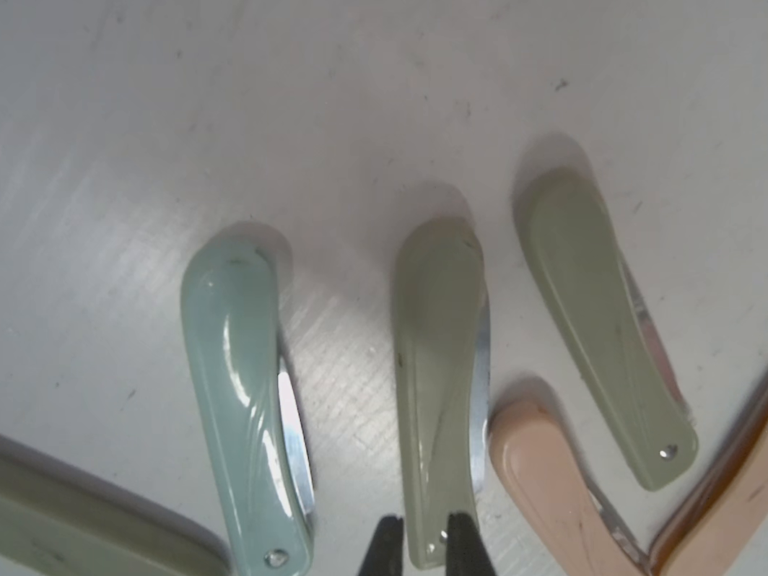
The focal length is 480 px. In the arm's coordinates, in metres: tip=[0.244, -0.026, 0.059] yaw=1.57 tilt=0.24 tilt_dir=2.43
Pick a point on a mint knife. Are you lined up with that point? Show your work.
Mint knife: at (245, 409)
Spot straight below the gripper: (367, 392)
Offset right in the picture ≈ -0.033 m
Offset up in the picture ≈ 0.001 m
Picture right, in the arm's axes = (cos(yaw), sin(yaw)) = (cos(1.57), sin(1.57)) = (0.001, 1.000)
Picture up, in the arm's axes = (-sin(yaw), cos(yaw)) = (-1.000, 0.001)
Move = offset right × picture right + offset up × picture up = -0.033 × (0.001, 1.000) + 0.001 × (-1.000, 0.001) = (-0.001, -0.033) m
New position = tip + move = (0.244, -0.026) + (-0.001, -0.033) = (0.243, -0.059) m
Distance to move = √((-0.001)² + (-0.033)²) = 0.033 m
Lined up (within 0.02 m)? 0.033 ≥ 0.02, so no
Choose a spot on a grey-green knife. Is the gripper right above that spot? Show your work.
Grey-green knife: at (440, 387)
Spot straight below the gripper: (367, 392)
Offset right in the picture ≈ 0.018 m
Offset up in the picture ≈ 0.005 m
Picture right, in the arm's axes = (cos(yaw), sin(yaw)) = (cos(1.57), sin(1.57)) = (0.001, 1.000)
Picture up, in the arm's axes = (-sin(yaw), cos(yaw)) = (-1.000, 0.001)
Move = offset right × picture right + offset up × picture up = 0.018 × (0.001, 1.000) + 0.005 × (-1.000, 0.001) = (-0.005, 0.018) m
New position = tip + move = (0.244, -0.026) + (-0.005, 0.018) = (0.239, -0.008) m
Distance to move = √((-0.005)² + 0.018²) = 0.019 m
Lined up (within 0.02 m)? 0.019 < 0.02, so yes
